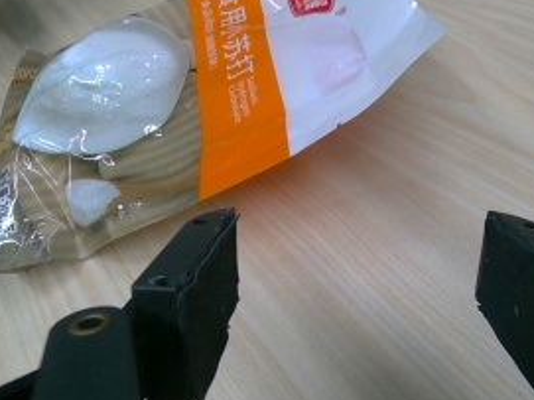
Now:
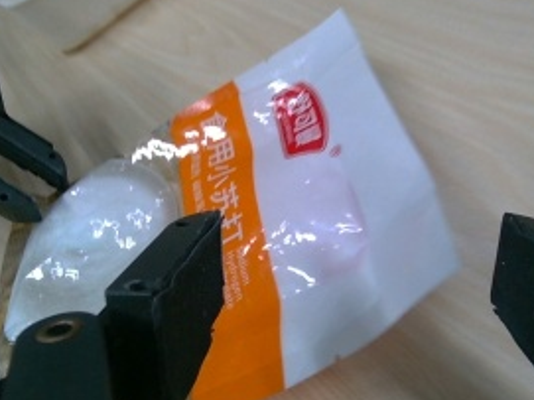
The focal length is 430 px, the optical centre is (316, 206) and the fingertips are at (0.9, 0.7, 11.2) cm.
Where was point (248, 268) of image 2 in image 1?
[257, 92]
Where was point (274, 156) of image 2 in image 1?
[285, 16]
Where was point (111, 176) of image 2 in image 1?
[123, 31]
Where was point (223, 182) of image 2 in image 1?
[236, 34]
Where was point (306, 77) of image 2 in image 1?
out of view
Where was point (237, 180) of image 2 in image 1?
[249, 32]
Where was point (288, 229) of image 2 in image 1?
[297, 63]
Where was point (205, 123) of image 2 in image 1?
out of view
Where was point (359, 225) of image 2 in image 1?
[359, 54]
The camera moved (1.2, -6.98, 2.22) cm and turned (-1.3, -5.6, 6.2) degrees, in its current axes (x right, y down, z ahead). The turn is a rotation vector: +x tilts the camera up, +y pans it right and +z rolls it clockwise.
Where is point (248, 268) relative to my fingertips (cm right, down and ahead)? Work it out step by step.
In image 1: (257, 92)
Lens distortion: small
Without the rotation = (257, 92) rotated by (1.3, 5.6, -6.2) degrees = (287, 87)
Parallax in y = 87 - 268 = -181 px
Pixels from centre = 87 - 206 = -119 px
Depth = (focal length * move down - pixels from centre * move ahead) / parallax = (430 * (-6.98) - (-119) * 2.22) / (-181) = (-3001.4 - (-264.18)) / (-181) = -2737.22 / (-181) = 15.1 cm
Right of the camera = (x - centre x) * depth / focal length = (248 - 316) * 15.1 / 430 = -2.4 cm
Down from the camera = (y - centre y) * depth / focal length = (268 - 206) * 15.1 / 430 = 2.2 cm
Offset = (right, down, depth) - fingertips = (-2.4, 2.2, 15.1) - (0.9, 0.7, 11.2) = (-3.3, 1.5, 3.9) cm
If I closed now, would that point be between the fingertips? no
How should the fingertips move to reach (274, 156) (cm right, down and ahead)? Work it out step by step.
In image 1: (285, 16)
Lens distortion: small
Without the rotation = (285, 16) rotated by (1.3, 5.6, -6.2) degrees = (306, 7)
Parallax in y = 7 - 156 = -149 px
Pixels from centre = 7 - 206 = -199 px
Depth = (focal length * move down - pixels from centre * move ahead) / parallax = (430 * (-6.98) - (-199) * 2.22) / (-149) = (-3001.4 - (-441.78)) / (-149) = -2559.62 / (-149) = 17.2 cm
Right of the camera = (x - centre x) * depth / focal length = (274 - 316) * 17.2 / 430 = -1.7 cm
Down from the camera = (y - centre y) * depth / focal length = (156 - 206) * 17.2 / 430 = -2.0 cm
Offset = (right, down, depth) - fingertips = (-1.7, -2.0, 17.2) - (0.9, 0.7, 11.2) = (-2.6, -2.7, 6.0) cm
If I closed now, would that point be between the fingertips? no
